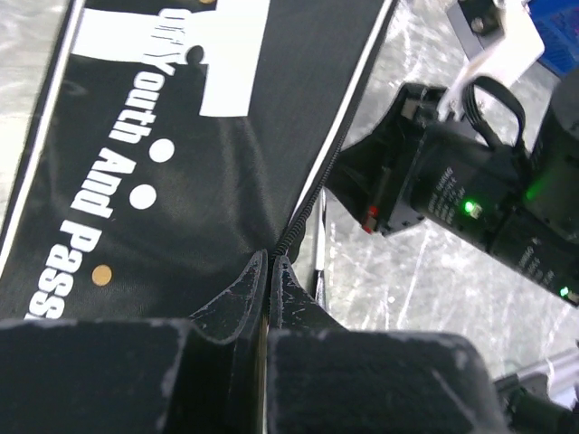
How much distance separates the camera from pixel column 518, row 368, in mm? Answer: 535 millimeters
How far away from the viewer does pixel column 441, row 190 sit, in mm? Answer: 211 millimeters
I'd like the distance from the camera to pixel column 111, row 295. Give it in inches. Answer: 6.8 inches
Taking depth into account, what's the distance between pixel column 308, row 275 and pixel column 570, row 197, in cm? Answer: 20.2 centimeters
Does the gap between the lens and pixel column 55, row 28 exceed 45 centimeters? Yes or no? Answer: no
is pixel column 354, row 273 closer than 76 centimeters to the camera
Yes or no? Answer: yes
